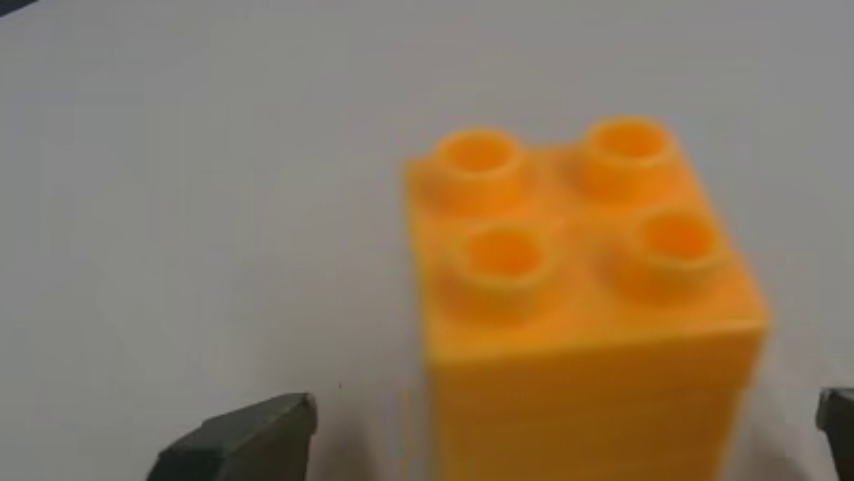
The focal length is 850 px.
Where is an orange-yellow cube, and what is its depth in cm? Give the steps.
Pixel: (586, 301)
Edges: (426, 358), (765, 324)
Size in the image = sqrt((765 - 426)**2 + (358 - 324)**2) = 341 px
Real size ~ 3.1 cm
Distance from the camera = focal length * real size / size in the image = 850 * 3.1 / 341 = 7.7 cm
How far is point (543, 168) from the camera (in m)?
0.10
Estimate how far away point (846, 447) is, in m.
0.09
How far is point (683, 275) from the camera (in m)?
0.08
